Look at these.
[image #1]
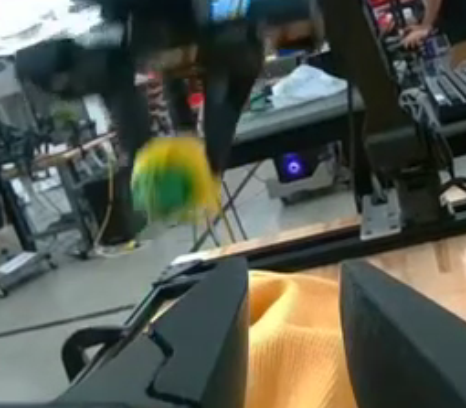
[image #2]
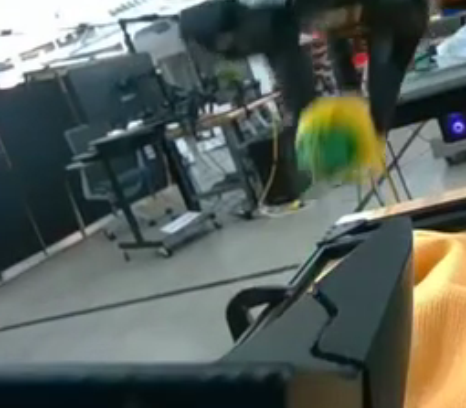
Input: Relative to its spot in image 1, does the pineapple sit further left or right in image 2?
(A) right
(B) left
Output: A
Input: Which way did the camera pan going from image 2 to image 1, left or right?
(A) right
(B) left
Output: A
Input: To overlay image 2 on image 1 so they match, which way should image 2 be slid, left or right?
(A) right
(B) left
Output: B
